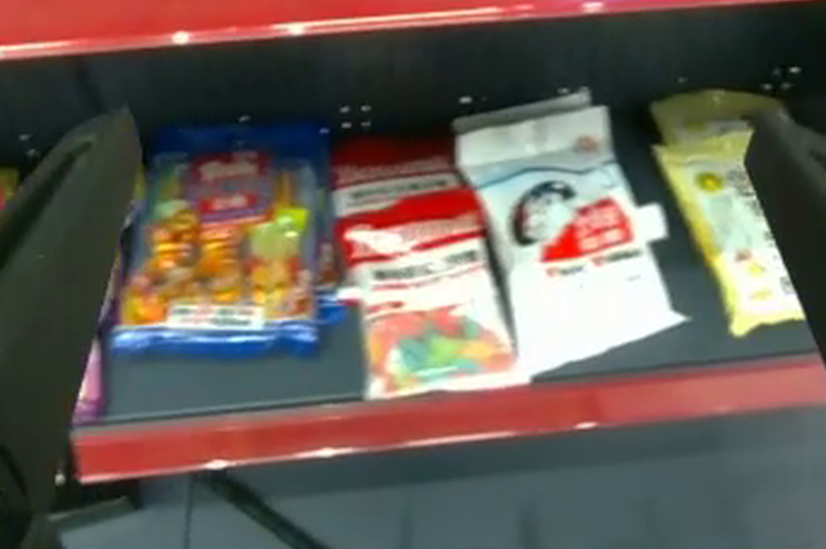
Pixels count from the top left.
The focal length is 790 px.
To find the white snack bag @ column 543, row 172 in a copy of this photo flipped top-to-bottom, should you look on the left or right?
Right

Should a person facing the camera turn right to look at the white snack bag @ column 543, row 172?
No

